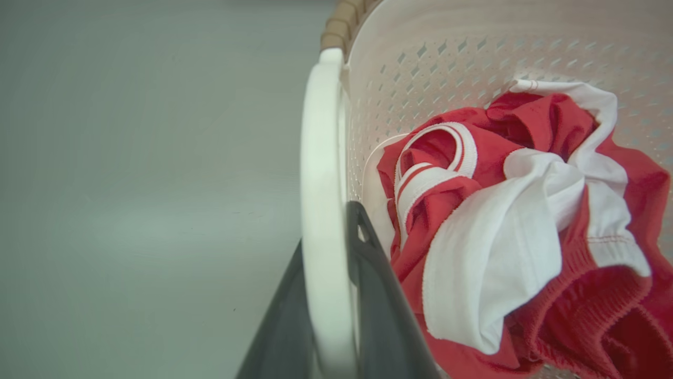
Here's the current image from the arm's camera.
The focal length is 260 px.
### Depth reading at the spot at pixel (559, 163)?
[A] 6.8 centimeters
[B] 13.4 centimeters
[B] 13.4 centimeters

### How far is the spot at pixel (592, 220) from where the picture was taken?
[A] 25.1 centimeters
[B] 54.2 centimeters
[C] 11.6 centimeters
[C] 11.6 centimeters

### Which of these two is further from the camera: the spot at pixel (562, 116), the spot at pixel (588, 192)?
[A] the spot at pixel (562, 116)
[B] the spot at pixel (588, 192)
[A] the spot at pixel (562, 116)

### Where along the depth axis is the spot at pixel (592, 223), counting from the camera?
[A] 5.4 centimeters
[B] 11.6 centimeters
[B] 11.6 centimeters

### Is the spot at pixel (551, 169) in excess of 20 centimeters from the lens?
[A] Yes
[B] No
[B] No

### What's the depth of the spot at pixel (580, 240) in this frame?
[A] 7.0 centimeters
[B] 19.4 centimeters
[C] 11.7 centimeters
[D] 32.4 centimeters
[C] 11.7 centimeters

